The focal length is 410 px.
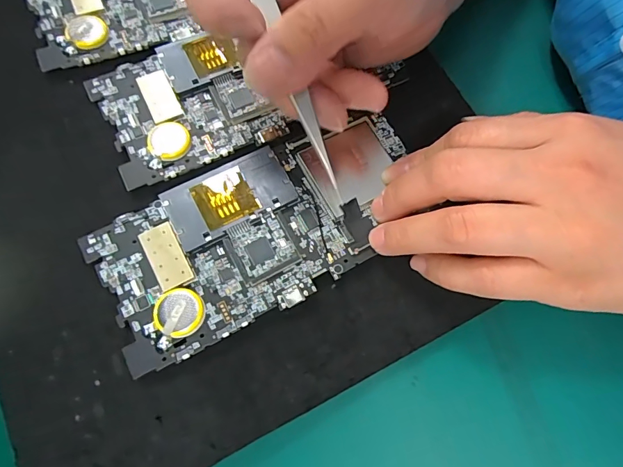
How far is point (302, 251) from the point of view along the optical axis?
0.632 feet

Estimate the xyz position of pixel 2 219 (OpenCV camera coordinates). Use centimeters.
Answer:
(-13.9, -0.6, 20.2)

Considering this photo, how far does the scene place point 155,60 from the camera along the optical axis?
22.7cm

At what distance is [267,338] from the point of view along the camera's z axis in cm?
18.8

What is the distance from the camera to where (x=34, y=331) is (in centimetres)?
18.5

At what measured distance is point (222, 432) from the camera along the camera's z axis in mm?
175

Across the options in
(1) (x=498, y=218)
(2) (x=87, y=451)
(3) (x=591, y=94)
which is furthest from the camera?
(3) (x=591, y=94)

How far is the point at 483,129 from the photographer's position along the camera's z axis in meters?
0.16

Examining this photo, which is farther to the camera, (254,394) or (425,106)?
(425,106)

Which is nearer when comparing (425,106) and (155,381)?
(155,381)

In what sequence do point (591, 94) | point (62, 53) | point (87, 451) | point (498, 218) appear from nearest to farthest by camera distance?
point (498, 218) → point (87, 451) → point (591, 94) → point (62, 53)

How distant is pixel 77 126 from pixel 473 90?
8.40 inches

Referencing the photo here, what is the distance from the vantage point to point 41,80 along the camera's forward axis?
0.23 meters

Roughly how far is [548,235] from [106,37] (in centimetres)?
23.6

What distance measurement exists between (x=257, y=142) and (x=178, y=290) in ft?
0.27

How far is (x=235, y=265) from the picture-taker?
0.627 feet

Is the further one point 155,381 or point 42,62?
point 42,62

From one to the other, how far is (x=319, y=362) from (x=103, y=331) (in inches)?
3.67

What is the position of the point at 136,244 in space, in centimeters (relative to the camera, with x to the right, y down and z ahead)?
(-7.8, 0.5, 19.5)

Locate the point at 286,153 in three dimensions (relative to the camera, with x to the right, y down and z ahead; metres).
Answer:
(-0.012, -0.041, 0.211)

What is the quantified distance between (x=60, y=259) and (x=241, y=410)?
0.10m

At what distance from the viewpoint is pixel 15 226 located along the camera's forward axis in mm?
200

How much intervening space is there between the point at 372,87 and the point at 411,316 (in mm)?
104
